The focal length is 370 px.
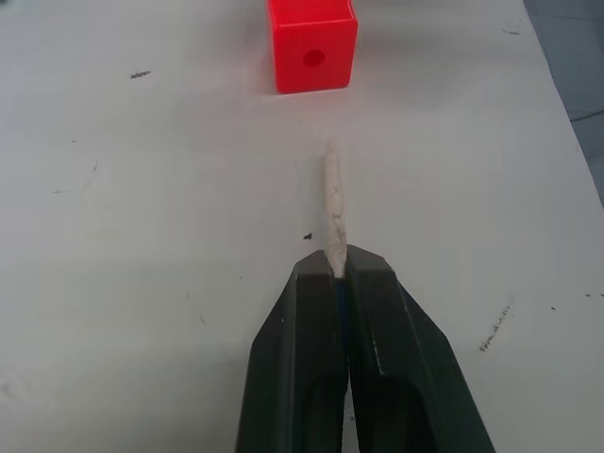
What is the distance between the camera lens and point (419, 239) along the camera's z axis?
0.121 m

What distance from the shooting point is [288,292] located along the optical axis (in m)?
0.076

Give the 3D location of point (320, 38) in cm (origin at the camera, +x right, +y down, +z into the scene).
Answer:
(0.6, -6.6, 12.9)

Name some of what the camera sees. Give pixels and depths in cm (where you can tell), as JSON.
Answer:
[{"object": "lace", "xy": [332, 202]}, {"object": "red block", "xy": [311, 42], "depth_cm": 12.9}, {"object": "pale bench", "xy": [142, 237]}]

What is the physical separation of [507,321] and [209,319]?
3.49 inches

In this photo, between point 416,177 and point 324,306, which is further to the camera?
point 416,177

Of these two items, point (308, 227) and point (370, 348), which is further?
point (308, 227)

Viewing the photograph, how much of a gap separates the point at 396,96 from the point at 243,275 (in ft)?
0.317

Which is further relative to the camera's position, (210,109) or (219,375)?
(210,109)

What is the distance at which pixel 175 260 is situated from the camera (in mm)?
117

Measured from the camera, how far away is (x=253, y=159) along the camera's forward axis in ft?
0.444

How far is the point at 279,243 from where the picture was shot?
4.68 inches

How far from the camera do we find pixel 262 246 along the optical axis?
11.8cm

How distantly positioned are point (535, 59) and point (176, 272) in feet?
0.582

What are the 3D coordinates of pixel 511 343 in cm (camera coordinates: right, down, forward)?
(6.1, 3.4, 10.7)

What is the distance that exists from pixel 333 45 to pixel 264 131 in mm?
40

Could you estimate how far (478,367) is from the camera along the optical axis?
104 mm

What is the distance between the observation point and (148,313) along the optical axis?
0.356 feet
